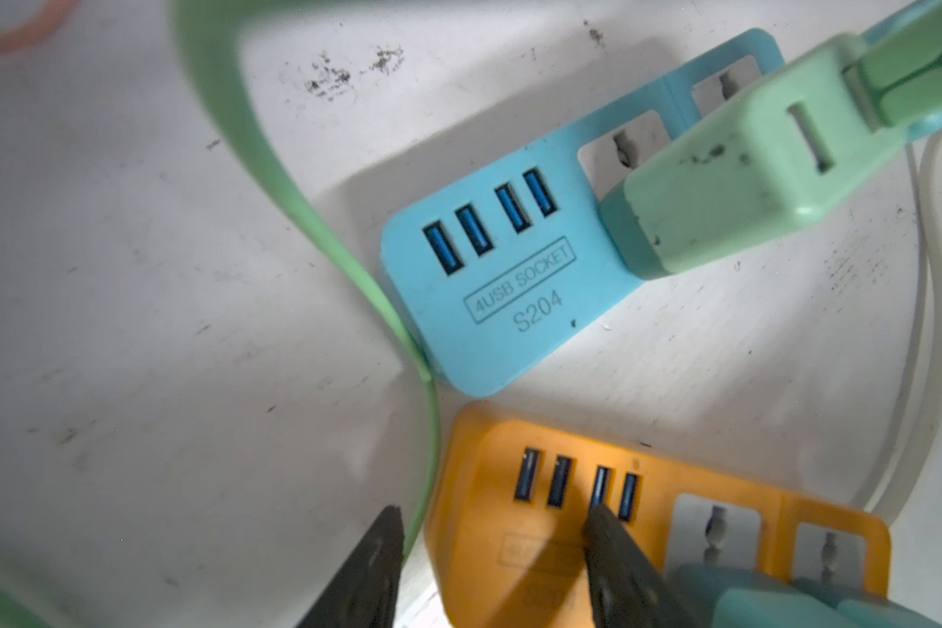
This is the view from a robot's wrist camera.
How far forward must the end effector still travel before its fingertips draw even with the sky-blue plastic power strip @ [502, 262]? 2.8 centimetres.
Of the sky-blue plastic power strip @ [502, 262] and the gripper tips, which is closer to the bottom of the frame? The gripper tips.
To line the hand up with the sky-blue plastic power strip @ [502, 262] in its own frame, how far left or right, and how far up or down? 0.3 centimetres right; 5.7 centimetres up.
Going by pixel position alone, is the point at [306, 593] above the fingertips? No.
